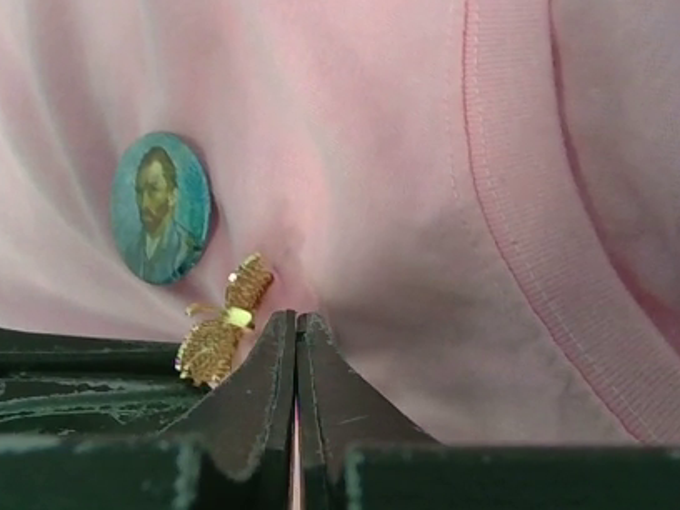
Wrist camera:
Operator: If arms enter from the left and right edges of the photo and the nearer arm always does the grasp, should the right arm take the round portrait badge?
Robot: no
Operator: Measuring x from the photo's centre, increasing to the right, is the round portrait badge's horizontal error positive or negative?
Robot: negative
